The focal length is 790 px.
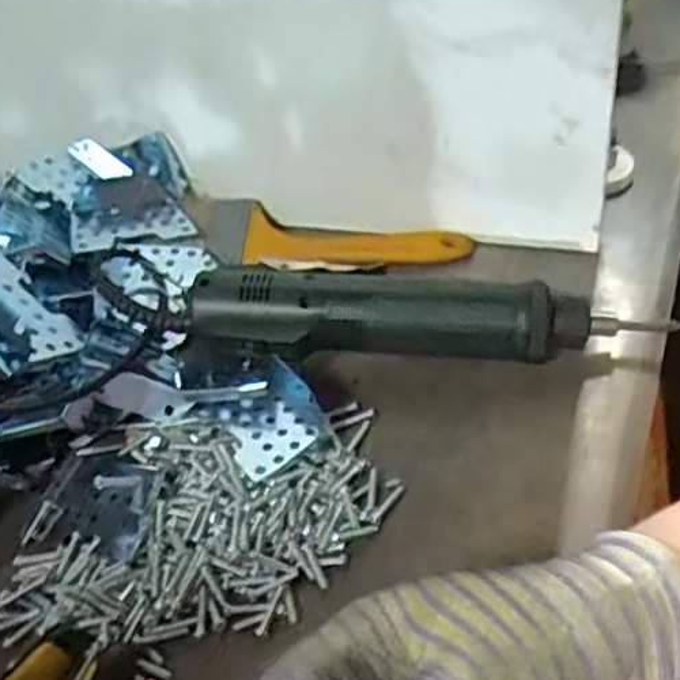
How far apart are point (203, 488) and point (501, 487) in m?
0.135

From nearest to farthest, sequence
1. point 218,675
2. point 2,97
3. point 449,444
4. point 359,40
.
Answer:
point 218,675, point 449,444, point 359,40, point 2,97

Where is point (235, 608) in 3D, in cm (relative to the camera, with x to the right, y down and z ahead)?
(-4.3, 11.2, 32.6)

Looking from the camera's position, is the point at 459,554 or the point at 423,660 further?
the point at 459,554

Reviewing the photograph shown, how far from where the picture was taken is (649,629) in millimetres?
228

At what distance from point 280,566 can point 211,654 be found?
4.5cm

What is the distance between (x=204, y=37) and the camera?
44.9cm

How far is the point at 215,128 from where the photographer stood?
0.490m

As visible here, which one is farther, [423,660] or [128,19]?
[128,19]

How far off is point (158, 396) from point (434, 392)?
0.138 meters

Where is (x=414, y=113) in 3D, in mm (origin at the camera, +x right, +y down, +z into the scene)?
(41, -124, 438)

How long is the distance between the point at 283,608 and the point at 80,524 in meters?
0.106

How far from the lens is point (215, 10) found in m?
0.437

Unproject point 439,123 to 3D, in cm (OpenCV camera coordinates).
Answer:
(5.5, -11.9, 43.8)

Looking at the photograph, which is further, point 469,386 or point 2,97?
point 2,97

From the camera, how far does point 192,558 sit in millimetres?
337

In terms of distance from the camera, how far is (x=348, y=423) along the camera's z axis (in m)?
0.396

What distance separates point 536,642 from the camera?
207mm

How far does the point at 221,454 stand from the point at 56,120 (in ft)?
0.898

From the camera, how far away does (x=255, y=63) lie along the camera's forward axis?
45.0 cm

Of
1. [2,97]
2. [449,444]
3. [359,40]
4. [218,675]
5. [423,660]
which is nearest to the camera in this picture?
[423,660]

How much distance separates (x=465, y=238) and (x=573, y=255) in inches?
2.56

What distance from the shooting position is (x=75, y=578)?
34.4cm
